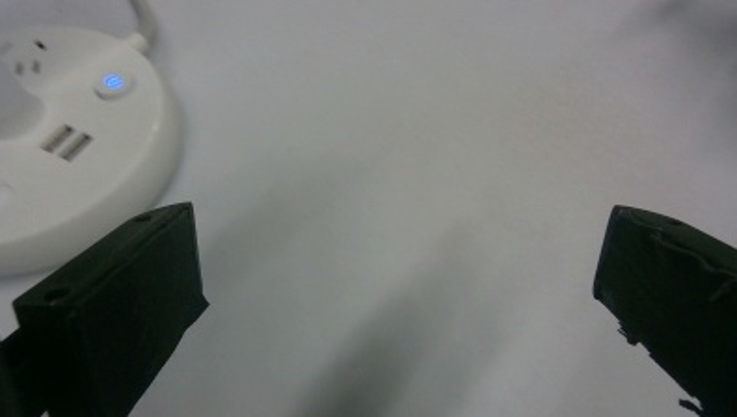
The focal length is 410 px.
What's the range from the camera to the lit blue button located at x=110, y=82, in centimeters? It's about 17 centimeters away.
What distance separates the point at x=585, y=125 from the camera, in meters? 0.23 meters, roughly.
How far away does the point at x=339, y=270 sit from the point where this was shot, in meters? Its depth is about 0.17 meters.
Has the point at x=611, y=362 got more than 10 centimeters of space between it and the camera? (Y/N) Y
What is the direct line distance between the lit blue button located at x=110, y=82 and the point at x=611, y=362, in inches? The distance is about 10 inches.
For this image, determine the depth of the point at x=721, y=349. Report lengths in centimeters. About 6 centimeters from the camera.
